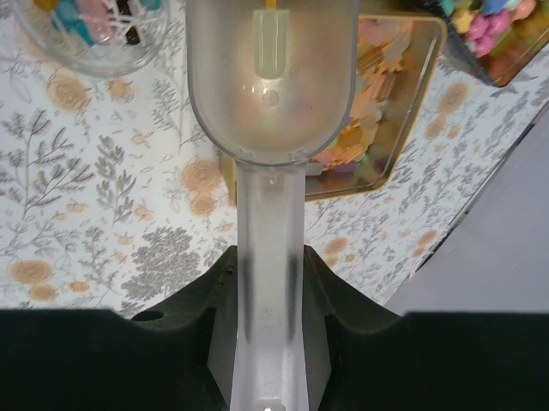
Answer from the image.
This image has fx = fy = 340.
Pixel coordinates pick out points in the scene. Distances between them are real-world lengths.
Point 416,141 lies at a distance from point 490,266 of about 32.3 cm.
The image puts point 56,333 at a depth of 3.3 cm.
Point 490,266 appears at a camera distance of 60.1 cm.
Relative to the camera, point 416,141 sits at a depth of 43.8 cm.
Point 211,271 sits 11.0 cm from the camera.
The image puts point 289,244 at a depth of 12.2 cm.
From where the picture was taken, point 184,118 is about 31.2 cm away.
